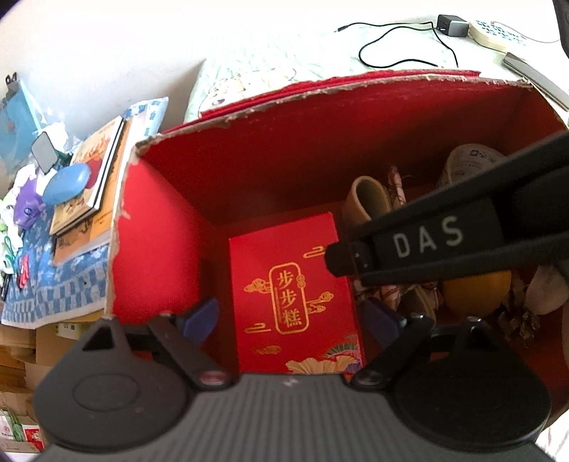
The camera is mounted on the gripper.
> In the actual world, the red gift box at 295,291 is how far from the point at 397,125?
5.2 inches
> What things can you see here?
I can see an open red box, a smaller red item with gold decoration, some jars and other small items, a black gripper, a blue oval object, and black and white cables.
> What distance is the red gift box at 295,291 from the camera at?
6.8 inches
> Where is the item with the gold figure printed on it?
It is inside the larger open red box, to the left of some small jars and other items.
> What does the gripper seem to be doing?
It seems to be reaching into an open box, perhaps to pick something up or put something down, though one picture can't say which.
> I want to know how far the big red carton at 156,227 is from the camera.
6.2 inches
